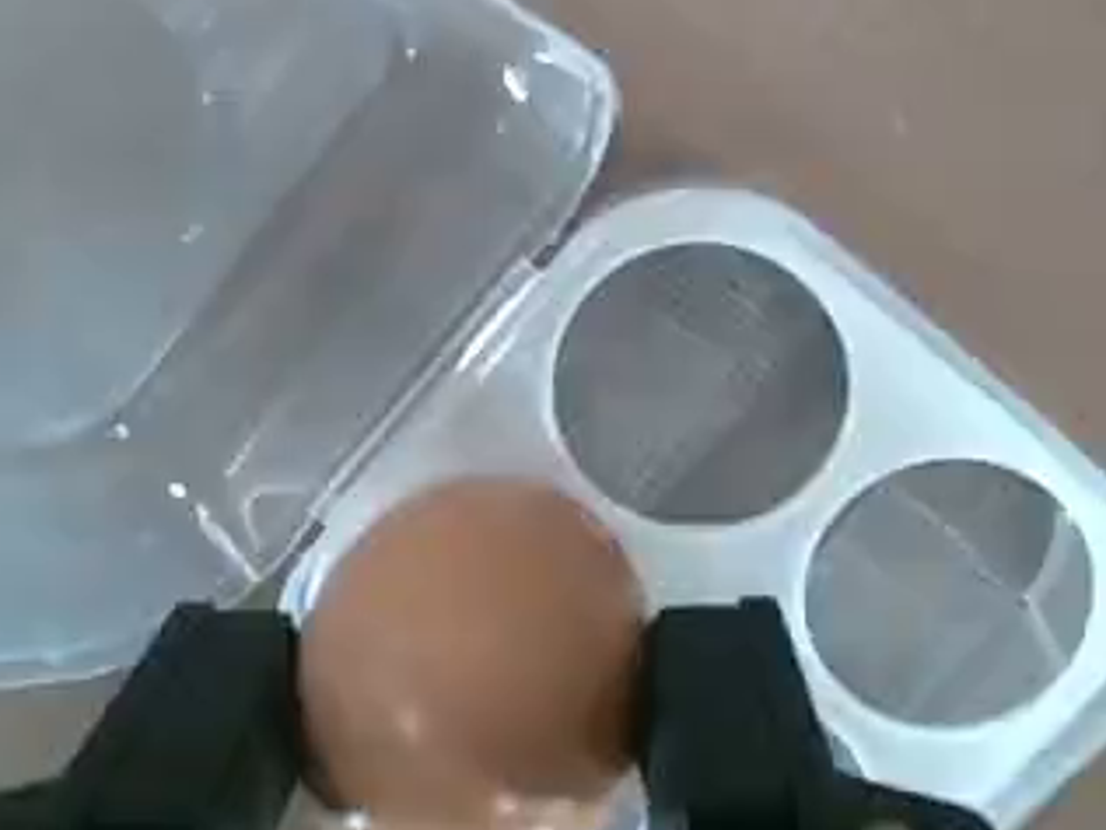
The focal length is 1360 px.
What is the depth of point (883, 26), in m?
0.21
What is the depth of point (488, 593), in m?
0.13
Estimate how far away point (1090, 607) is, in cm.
19.0
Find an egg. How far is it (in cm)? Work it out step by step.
Location: (477, 621)
Opposite edges: (298, 670), (632, 706)
Apparent span = √((632 − 298)² + (706 − 670)²) = 336 px
True span ≈ 3.3 cm
Depth = focal length × true span ÷ apparent span = 1360 × 3.3 ÷ 336 = 13.4 cm
